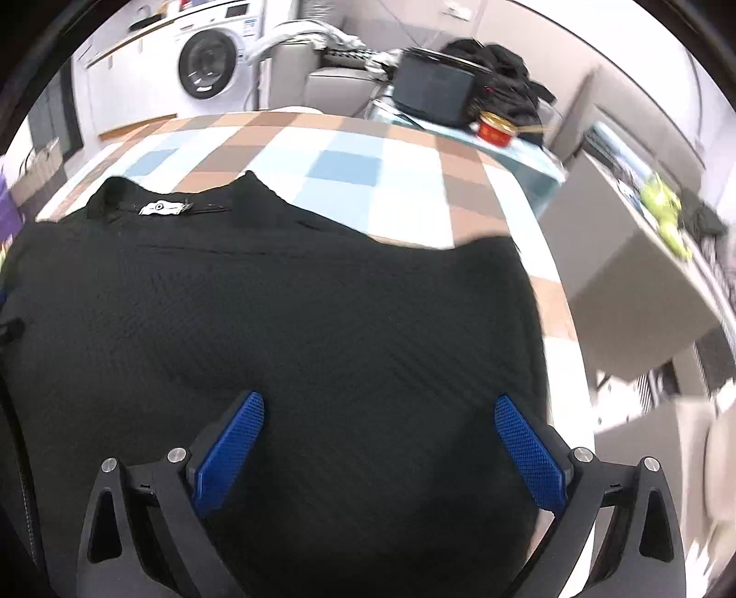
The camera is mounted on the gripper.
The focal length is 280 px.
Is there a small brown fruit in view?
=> no
Report the depth difference of the red tub seen at (494,129) with respect to pixel (215,392). Round it. Answer unknown if you can't see it.
=> by 55 centimetres
How far is the black box from where the picture was taken? Round it. Answer unknown if you can't see it.
=> About 63 centimetres.
